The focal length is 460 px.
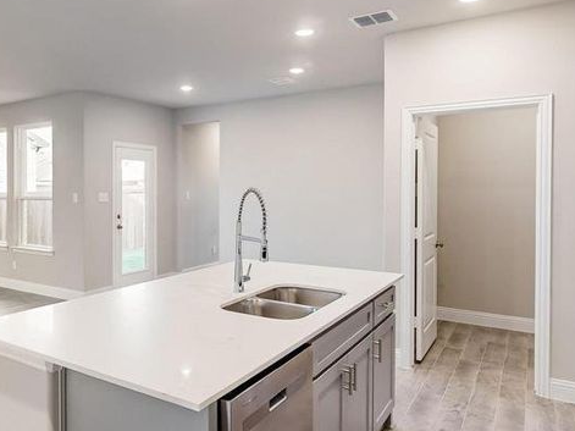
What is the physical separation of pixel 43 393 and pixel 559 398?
3362 mm

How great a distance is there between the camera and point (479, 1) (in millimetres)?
3198

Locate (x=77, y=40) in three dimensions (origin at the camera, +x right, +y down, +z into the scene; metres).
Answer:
(-1.84, -1.53, 3.74)

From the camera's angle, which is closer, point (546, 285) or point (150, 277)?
point (546, 285)

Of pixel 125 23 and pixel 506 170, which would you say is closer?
pixel 125 23

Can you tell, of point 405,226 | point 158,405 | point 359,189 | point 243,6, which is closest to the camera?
point 158,405

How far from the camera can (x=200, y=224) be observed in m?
7.89

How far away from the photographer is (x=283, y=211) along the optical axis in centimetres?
635

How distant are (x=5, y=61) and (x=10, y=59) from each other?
0.12 metres

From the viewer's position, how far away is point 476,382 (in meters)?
3.72

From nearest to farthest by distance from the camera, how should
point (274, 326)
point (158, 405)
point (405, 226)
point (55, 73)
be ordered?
point (158, 405), point (274, 326), point (405, 226), point (55, 73)

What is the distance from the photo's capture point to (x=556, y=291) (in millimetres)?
3413

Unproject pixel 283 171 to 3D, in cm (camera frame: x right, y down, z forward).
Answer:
(-9, -62, 634)

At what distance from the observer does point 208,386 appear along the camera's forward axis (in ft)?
4.25

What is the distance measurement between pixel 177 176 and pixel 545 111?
17.7ft

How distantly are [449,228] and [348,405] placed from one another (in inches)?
141

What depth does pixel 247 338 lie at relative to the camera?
5.61 feet

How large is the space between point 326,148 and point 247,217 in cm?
157

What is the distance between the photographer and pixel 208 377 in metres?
1.35

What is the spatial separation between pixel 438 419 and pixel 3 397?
8.38 feet

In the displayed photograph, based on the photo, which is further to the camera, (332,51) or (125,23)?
(332,51)

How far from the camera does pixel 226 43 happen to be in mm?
3956

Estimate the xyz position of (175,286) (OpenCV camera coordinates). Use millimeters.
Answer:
(-661, 403, 2603)
